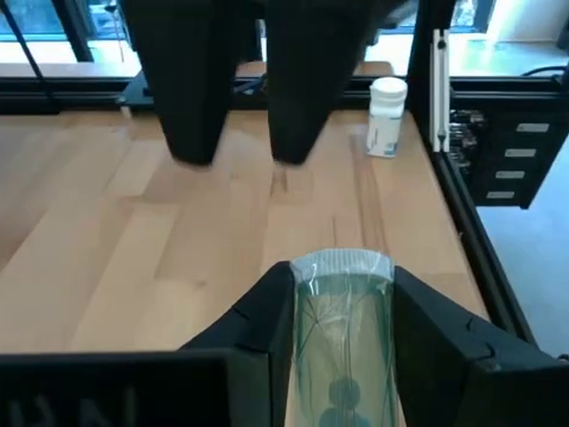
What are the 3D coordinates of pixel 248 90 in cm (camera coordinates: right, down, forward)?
(-5.1, -17.6, 55.7)

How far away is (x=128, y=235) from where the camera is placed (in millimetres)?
389

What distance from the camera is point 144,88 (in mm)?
567

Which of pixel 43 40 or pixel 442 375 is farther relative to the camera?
pixel 43 40

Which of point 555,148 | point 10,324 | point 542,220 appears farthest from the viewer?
point 542,220

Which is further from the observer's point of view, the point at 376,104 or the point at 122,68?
the point at 122,68

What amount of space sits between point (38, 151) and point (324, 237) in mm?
392

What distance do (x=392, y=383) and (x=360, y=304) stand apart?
0.065ft

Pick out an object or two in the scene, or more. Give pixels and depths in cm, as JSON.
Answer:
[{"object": "green medicine bottle", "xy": [340, 344], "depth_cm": 8.1}]

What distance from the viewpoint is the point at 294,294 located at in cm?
8.2

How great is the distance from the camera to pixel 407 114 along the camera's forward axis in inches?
21.33

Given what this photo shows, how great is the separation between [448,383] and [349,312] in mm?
27

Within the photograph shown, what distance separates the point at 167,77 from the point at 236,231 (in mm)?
303

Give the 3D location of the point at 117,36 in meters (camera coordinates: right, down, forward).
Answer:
(-1.067, -1.140, 2.534)

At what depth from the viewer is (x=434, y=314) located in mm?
69

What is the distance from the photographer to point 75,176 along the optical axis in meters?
0.47

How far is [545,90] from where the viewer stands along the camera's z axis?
0.55 meters

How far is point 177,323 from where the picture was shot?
12.31 inches
